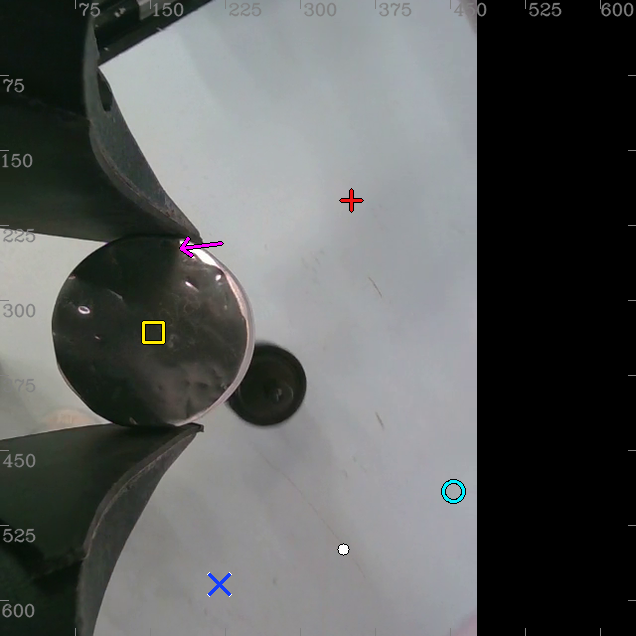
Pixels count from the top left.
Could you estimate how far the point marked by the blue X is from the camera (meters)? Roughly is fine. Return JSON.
{"estimate_m": 0.42}

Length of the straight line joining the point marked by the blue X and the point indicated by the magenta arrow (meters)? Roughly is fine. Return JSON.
{"estimate_m": 0.41}

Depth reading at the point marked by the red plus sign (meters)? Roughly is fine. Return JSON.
{"estimate_m": 0.44}

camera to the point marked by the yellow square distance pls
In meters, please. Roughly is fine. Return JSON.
{"estimate_m": 0.12}

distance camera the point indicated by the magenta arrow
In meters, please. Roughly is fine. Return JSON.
{"estimate_m": 0.12}

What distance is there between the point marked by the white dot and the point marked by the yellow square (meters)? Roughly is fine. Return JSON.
{"estimate_m": 0.43}

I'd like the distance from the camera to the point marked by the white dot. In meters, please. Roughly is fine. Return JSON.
{"estimate_m": 0.44}

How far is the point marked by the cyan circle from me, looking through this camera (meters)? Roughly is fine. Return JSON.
{"estimate_m": 0.47}

